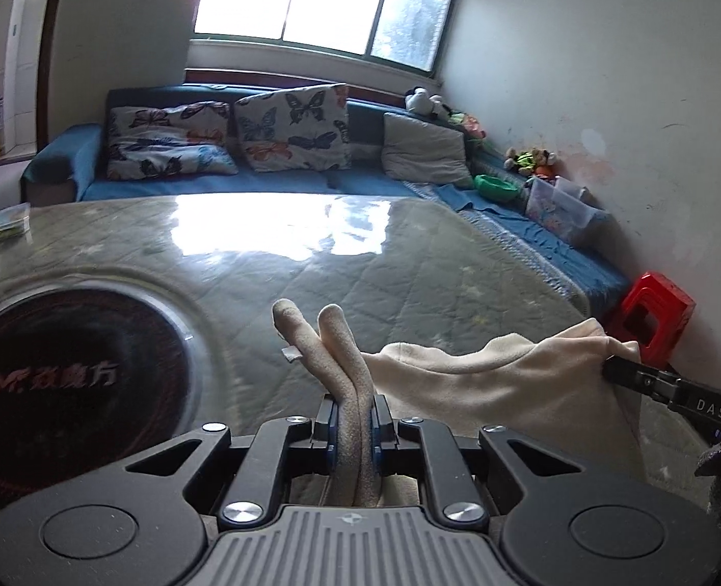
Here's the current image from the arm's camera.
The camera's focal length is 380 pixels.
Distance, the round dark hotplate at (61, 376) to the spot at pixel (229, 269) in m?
0.20 m
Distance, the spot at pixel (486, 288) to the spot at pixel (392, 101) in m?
2.57 m
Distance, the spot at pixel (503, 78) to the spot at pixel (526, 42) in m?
0.36 m
